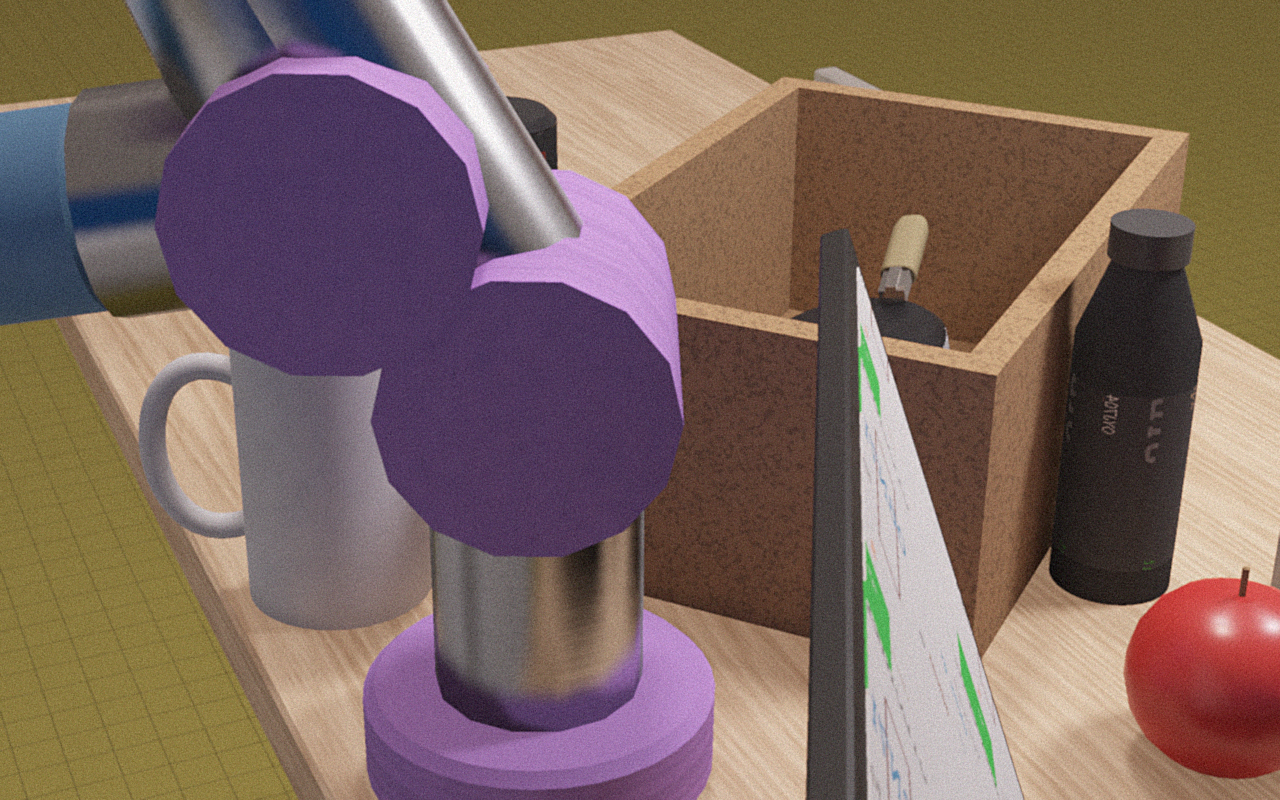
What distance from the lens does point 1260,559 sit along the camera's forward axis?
31.20 inches

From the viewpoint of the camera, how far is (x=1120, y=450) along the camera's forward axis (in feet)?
2.402

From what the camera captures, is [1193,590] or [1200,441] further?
[1200,441]

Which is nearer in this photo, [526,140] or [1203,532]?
[526,140]

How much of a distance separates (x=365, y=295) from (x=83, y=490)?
195.5 cm

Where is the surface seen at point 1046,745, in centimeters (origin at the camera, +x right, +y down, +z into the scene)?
(13.8, 11.8, 67.5)

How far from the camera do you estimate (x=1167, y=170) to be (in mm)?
873

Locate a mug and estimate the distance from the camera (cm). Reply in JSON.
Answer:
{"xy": [300, 494], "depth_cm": 71.5}

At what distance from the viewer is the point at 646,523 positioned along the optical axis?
0.749 meters

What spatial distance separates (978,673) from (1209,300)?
2.541m

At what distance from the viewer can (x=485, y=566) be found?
0.598 m

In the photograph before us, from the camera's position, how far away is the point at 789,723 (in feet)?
2.251

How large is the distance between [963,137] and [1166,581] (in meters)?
0.266

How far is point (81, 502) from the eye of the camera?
7.772ft

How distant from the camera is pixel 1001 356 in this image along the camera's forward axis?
2.214ft

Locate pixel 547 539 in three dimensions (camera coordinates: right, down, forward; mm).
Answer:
(-27, 40, 574)

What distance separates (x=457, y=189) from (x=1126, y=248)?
28.9cm

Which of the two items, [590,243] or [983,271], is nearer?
[590,243]
